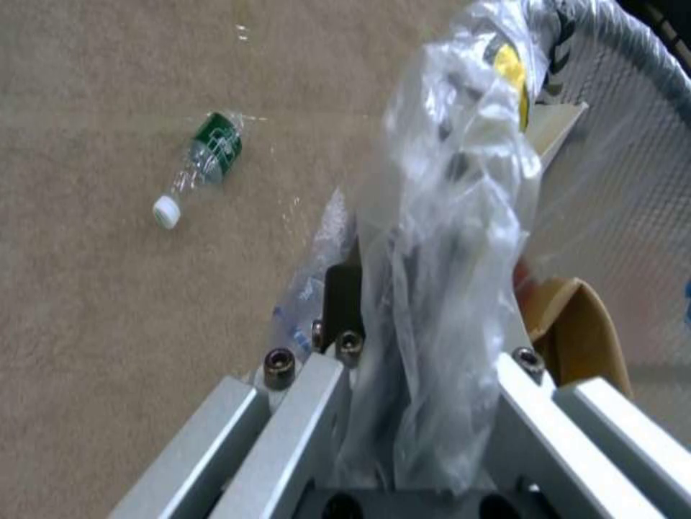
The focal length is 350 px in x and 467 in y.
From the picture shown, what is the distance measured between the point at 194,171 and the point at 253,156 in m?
0.115

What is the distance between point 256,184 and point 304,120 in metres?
0.163

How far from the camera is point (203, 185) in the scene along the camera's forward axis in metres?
0.535

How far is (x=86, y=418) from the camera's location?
0.375 meters

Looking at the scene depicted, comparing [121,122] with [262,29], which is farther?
[262,29]

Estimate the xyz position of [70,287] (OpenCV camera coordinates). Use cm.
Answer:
(-32.9, 2.8, 41.4)

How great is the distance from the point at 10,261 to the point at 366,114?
613 mm

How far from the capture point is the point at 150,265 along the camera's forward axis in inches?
18.16

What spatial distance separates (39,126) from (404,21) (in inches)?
33.84

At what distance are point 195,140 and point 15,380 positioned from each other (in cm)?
29.3

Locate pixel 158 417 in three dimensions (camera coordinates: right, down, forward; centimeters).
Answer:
(-21.8, 13.9, 40.4)

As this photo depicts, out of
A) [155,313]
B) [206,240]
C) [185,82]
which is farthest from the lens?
[185,82]

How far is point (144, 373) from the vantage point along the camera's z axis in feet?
1.357

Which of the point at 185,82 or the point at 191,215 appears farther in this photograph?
the point at 185,82

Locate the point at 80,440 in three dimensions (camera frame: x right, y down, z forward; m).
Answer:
(-0.281, 0.146, 0.366)

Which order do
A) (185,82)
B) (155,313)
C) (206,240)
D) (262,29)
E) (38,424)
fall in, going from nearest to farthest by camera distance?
1. (38,424)
2. (155,313)
3. (206,240)
4. (185,82)
5. (262,29)

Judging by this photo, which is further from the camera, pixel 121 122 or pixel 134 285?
pixel 121 122

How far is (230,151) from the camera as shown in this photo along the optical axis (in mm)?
527

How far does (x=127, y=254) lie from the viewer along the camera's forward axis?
1.491ft

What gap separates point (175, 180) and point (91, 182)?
10.4cm

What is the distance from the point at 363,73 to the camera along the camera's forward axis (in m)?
0.819

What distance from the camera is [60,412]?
0.368 m

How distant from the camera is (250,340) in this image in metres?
0.481
